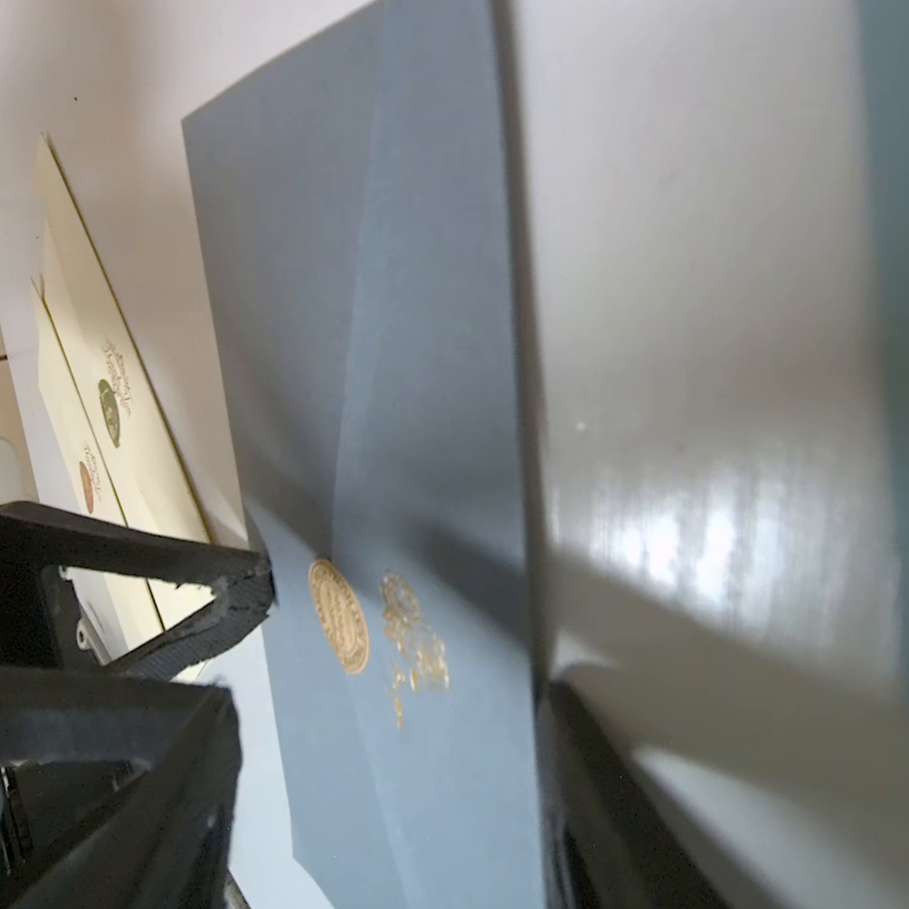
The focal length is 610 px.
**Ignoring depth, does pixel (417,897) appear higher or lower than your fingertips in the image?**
lower

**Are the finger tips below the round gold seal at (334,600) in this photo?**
yes

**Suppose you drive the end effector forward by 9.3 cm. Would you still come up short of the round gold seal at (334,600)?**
no

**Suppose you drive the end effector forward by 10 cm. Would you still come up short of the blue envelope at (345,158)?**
no

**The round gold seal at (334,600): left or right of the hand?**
left

